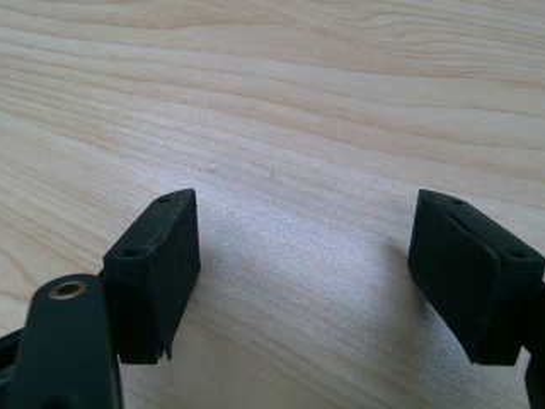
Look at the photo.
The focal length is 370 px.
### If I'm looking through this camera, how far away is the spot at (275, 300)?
Approximately 10.0 centimeters

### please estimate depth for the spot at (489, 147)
Approximately 12.5 centimeters

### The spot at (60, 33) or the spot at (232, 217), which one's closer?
The spot at (232, 217)

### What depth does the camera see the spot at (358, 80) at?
Approximately 14.1 centimeters

